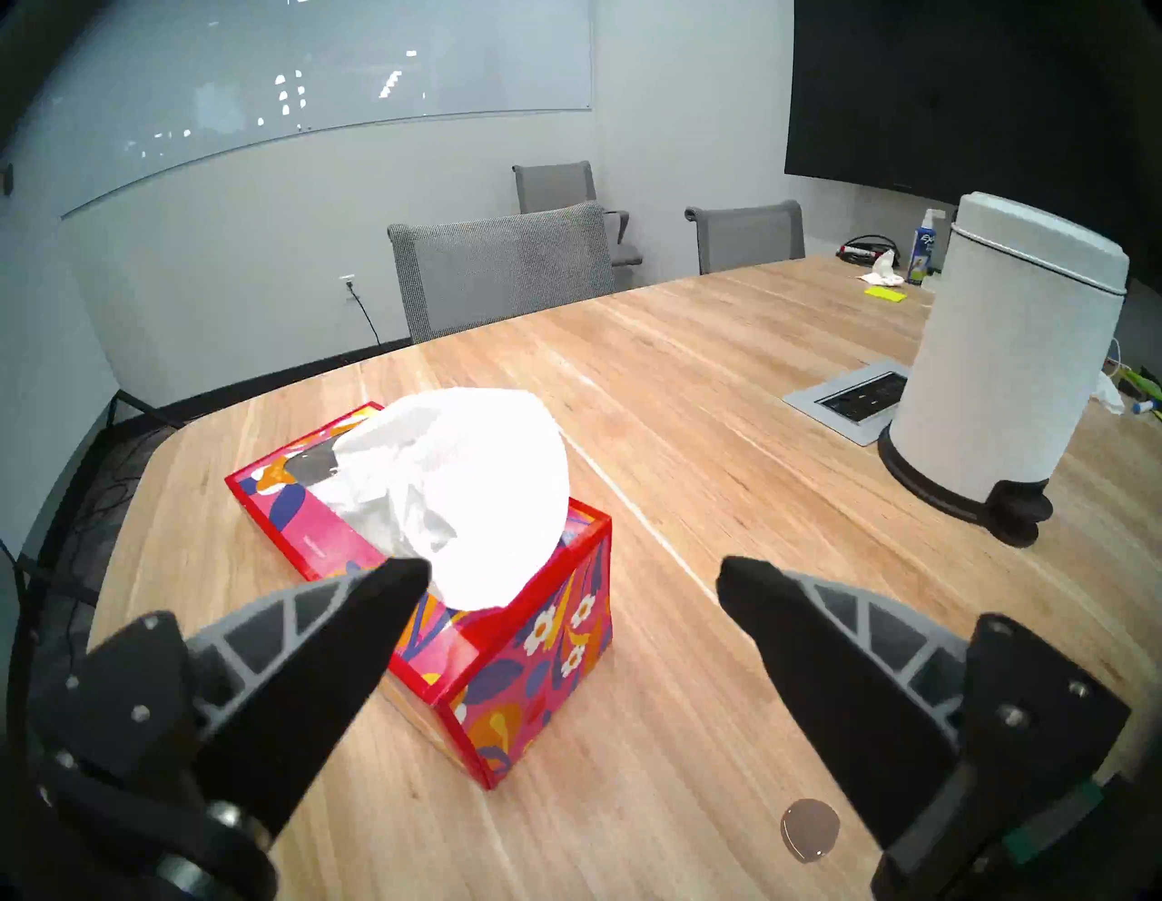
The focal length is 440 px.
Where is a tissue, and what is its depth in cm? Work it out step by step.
Location: (465, 483)
Endpoints: (381, 553), (518, 390)
Apparent span = sqrt((518 - 381)**2 + (553 - 390)**2) = 213 px
Real span ~ 10.9 cm
Distance from the camera = focal length * real span / apparent span = 440 * 10.9 / 213 = 22.5 cm
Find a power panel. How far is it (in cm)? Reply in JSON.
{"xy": [849, 402], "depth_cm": 53.3}
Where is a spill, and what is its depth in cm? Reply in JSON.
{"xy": [810, 829], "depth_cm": 19.4}
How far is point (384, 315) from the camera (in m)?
2.328
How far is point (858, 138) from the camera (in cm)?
103.4
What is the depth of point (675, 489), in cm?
41.7
